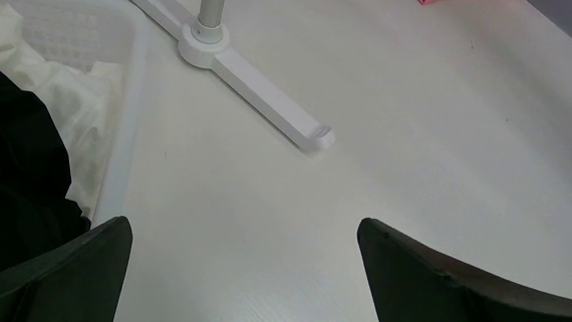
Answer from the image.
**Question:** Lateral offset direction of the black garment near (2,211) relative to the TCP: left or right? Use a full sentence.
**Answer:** Horizontally, the black garment is offset from the gripper to the left.

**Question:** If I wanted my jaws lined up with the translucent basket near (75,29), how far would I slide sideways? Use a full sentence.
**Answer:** Measured left/right from the fingertips, the translucent basket sits 159mm left.

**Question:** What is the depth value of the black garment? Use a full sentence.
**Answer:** The image puts the black garment at a depth of 212mm.

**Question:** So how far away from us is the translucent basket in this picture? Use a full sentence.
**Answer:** Measured from the camera, the translucent basket is 349mm away.

